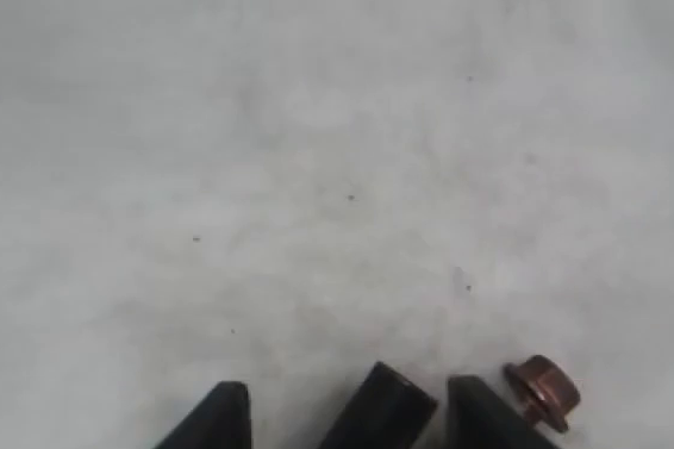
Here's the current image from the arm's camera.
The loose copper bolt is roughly 13 millimeters across.
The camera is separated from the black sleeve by 133 millimeters.
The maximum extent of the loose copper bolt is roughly 19 millimeters.
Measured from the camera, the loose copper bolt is 140 millimeters away.
